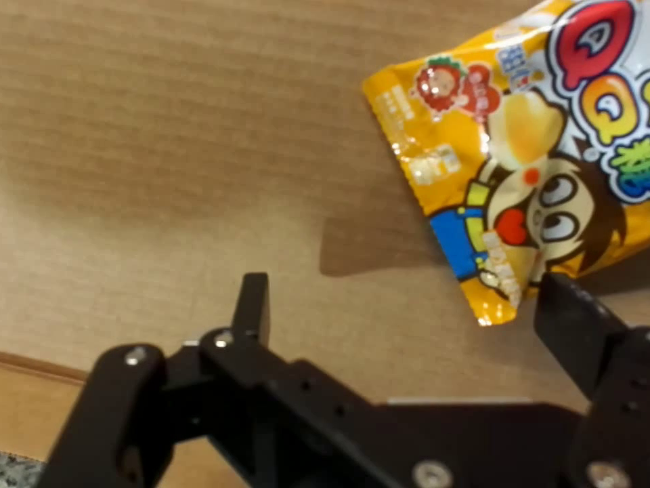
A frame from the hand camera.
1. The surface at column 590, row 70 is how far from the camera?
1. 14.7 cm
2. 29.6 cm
1.
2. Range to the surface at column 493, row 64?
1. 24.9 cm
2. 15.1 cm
2.
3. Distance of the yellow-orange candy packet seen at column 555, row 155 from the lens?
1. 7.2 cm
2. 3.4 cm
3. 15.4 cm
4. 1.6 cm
3.
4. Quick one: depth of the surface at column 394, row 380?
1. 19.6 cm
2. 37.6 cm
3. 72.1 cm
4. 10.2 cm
1.
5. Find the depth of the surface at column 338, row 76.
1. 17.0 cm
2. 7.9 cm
1.
